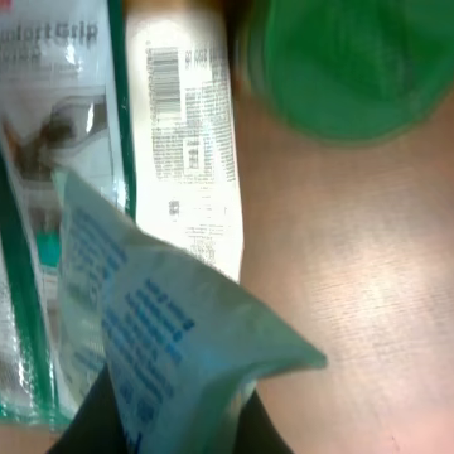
length of the barcode seen at (163, 56) - 1.1 inches
required jaw opening for the barcode seen at (163, 56) - 0.5 inches
the barcode seen at (163, 56) distance from viewpoint - 6.4 inches
